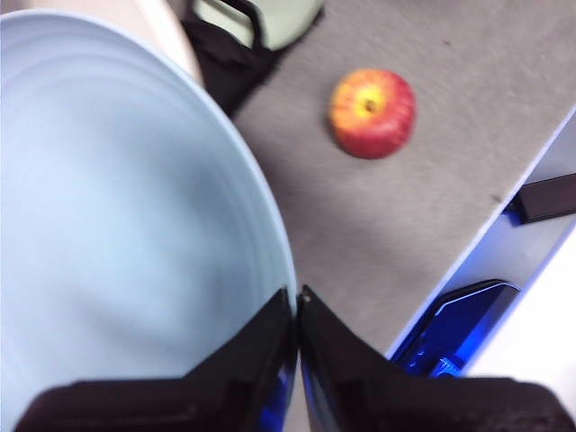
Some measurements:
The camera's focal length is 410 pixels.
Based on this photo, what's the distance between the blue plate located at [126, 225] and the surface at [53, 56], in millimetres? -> about 70 millimeters
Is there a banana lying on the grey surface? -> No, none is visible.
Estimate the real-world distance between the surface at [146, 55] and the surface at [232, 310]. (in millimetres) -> about 97 millimeters
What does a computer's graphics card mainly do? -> It processes and produces the images shown on the screen.
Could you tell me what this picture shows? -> A close-up view from a gripper shows a large pale blue rounded object at the dark jaws, with a red and yellow apple-like fruit on a grey surface and some blue and white items at the right.
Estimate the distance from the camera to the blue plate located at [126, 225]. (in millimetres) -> about 176 millimeters
